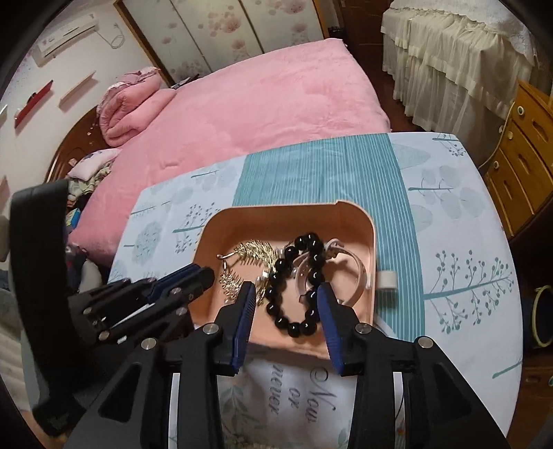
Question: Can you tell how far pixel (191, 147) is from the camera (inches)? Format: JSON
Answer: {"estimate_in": 27.2}

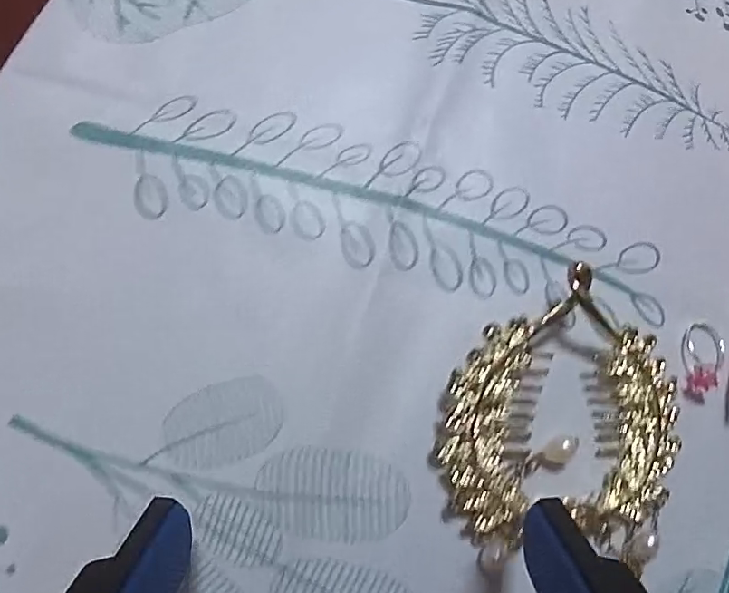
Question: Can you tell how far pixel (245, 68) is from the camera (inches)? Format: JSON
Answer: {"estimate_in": 6.7}

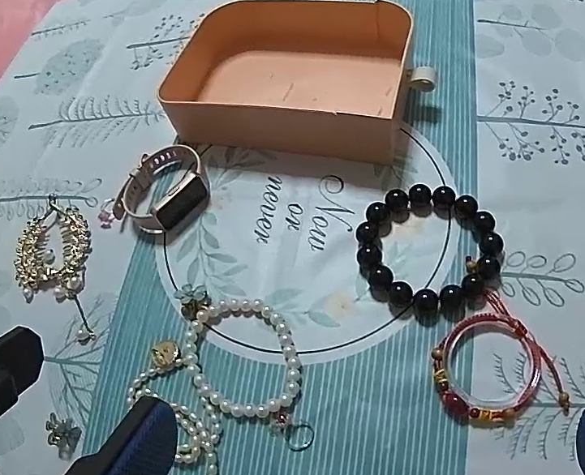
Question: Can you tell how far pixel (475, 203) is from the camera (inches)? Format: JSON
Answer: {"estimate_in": 11.9}

